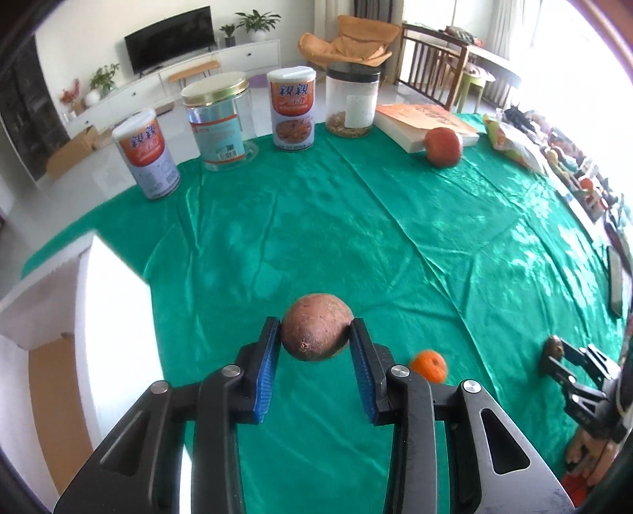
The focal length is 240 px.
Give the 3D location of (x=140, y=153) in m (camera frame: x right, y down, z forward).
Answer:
(-0.214, -0.133, 0.223)

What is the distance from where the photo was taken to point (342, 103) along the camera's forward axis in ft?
1.044

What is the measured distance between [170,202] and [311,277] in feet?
0.739

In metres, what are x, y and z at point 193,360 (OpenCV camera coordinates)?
(-0.109, 0.090, 0.190)

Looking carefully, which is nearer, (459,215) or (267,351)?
(267,351)

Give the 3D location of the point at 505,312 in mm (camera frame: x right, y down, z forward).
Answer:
(219, 58, 212)

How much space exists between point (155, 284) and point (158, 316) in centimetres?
3.9

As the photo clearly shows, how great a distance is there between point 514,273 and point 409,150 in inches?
9.76

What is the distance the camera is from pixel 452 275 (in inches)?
9.31

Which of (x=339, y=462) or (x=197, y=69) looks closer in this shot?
(x=339, y=462)

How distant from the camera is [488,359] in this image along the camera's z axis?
18.7 centimetres

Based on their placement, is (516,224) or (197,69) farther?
(197,69)

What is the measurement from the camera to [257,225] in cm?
26.7

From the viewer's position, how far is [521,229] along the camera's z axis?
0.276 m

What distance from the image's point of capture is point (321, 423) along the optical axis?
16.7 centimetres

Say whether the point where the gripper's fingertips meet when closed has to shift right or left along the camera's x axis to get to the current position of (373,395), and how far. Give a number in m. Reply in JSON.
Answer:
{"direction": "right", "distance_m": 0.019}

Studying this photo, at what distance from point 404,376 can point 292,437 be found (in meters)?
0.144

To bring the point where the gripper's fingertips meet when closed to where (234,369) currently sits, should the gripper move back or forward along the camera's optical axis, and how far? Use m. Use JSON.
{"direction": "back", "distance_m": 0.053}

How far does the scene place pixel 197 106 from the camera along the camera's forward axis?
0.231 m

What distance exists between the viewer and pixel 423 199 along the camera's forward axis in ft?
0.967

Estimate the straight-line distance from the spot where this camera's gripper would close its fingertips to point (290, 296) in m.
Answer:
0.097

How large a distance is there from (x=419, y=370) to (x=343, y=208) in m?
0.193

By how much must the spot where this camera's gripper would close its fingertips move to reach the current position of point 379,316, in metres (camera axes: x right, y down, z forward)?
(0.061, 0.016, 0.085)

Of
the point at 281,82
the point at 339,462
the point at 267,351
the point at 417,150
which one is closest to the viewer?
the point at 267,351

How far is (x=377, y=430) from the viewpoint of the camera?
162 millimetres

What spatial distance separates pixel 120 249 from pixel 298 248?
241mm

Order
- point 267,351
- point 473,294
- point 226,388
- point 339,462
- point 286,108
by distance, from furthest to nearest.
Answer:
point 286,108 → point 473,294 → point 339,462 → point 267,351 → point 226,388
